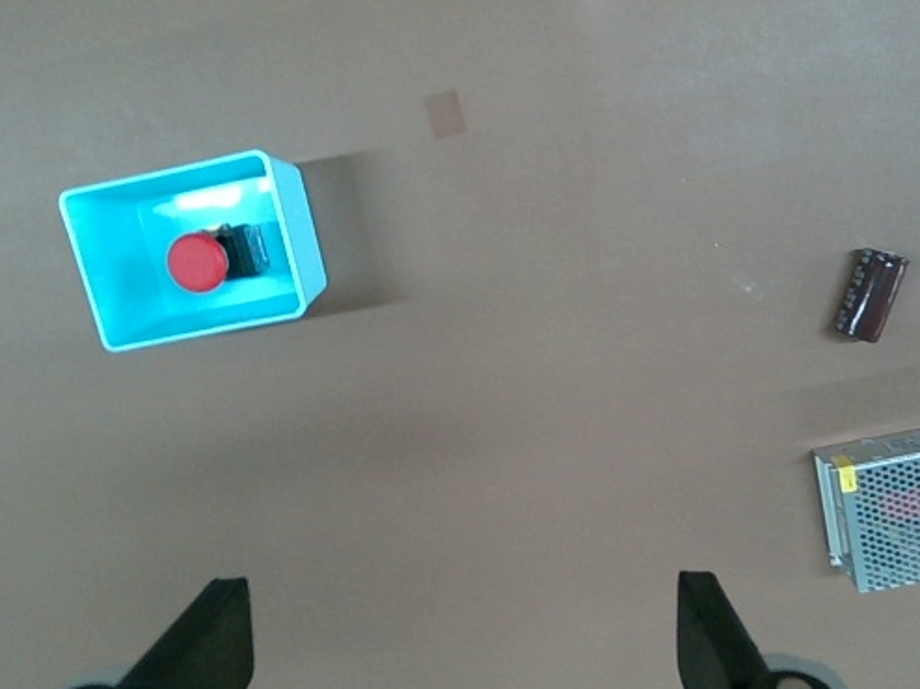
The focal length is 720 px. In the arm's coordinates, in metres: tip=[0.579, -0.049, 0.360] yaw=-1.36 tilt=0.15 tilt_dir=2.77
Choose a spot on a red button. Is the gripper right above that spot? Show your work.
Red button: at (196, 254)
Spot straight below the gripper: (540, 298)
Gap right in the image ≈ -0.212 m
Gap up in the image ≈ 0.044 m
Image right, in the arm's axes = (cos(yaw), sin(yaw)) = (cos(-1.36), sin(-1.36)) = (0.209, -0.978)
Image up, in the arm's axes = (-sin(yaw), cos(yaw)) = (0.978, 0.209)
Move = gap right × image right + gap up × image up = -0.212 × (0.209, -0.978) + 0.044 × (0.978, 0.209) = (-0.001, 0.217) m
New position = tip + move = (0.579, -0.049) + (-0.001, 0.217) = (0.578, 0.168) m
Distance to move = √((-0.001)² + 0.217²) = 0.217 m
Lined up (within 0.02 m)? 0.217 ≥ 0.02, so no
